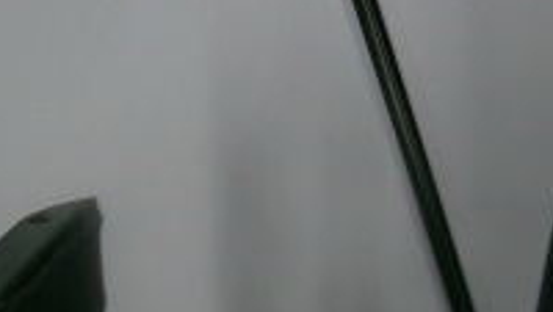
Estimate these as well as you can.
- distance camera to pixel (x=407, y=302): 0.154 metres.
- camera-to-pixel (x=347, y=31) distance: 0.158 metres.
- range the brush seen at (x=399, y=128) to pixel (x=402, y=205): 0.020 metres.
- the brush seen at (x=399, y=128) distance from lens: 0.155 metres.
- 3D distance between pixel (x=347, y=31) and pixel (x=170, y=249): 0.072 metres.
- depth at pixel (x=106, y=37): 0.157 metres.
